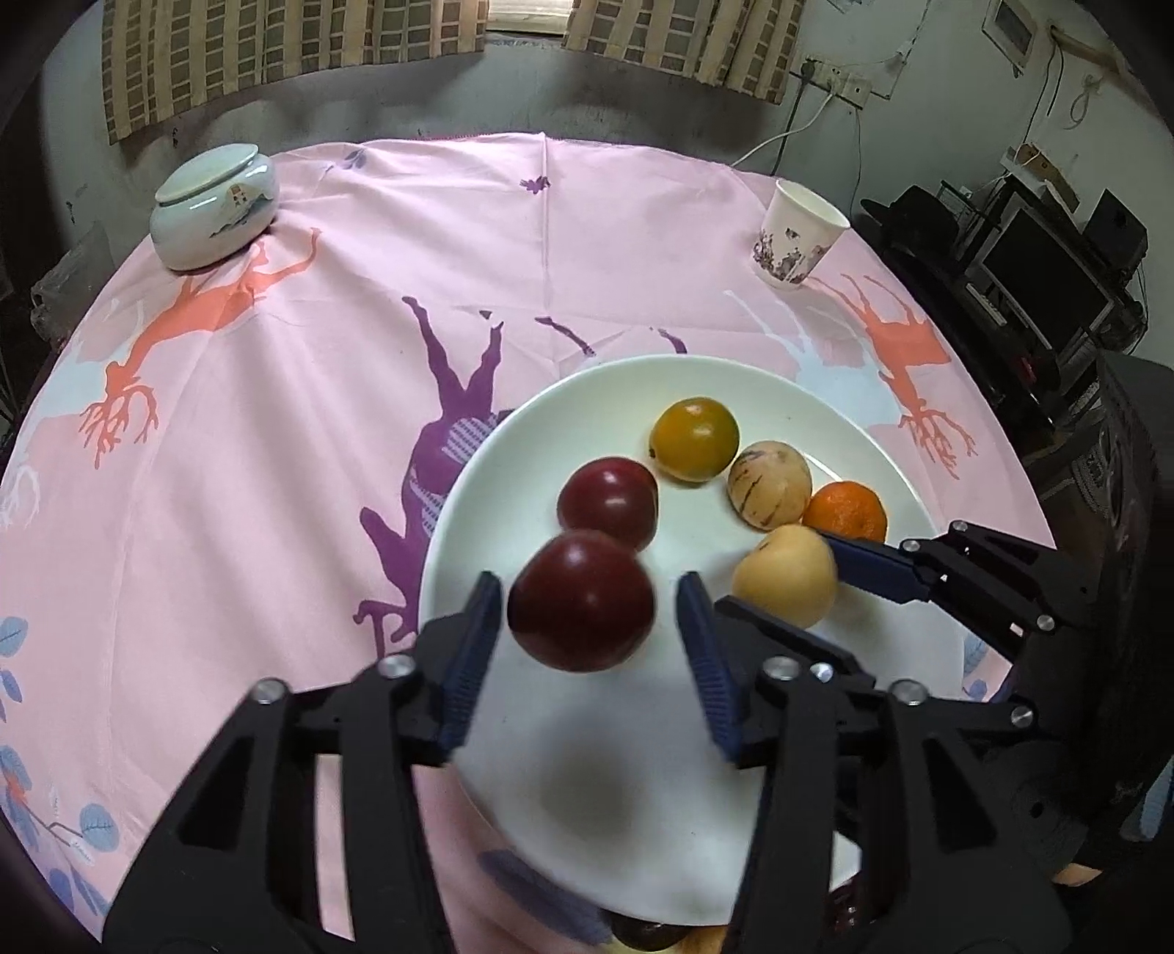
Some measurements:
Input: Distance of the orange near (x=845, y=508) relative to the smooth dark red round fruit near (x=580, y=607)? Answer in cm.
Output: It's about 14.6 centimetres.
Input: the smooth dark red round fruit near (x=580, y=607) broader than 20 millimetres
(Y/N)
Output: Y
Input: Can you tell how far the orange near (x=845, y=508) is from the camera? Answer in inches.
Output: Roughly 7.2 inches from the viewpoint.
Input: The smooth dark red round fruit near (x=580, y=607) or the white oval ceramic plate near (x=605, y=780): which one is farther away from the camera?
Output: I think the white oval ceramic plate.
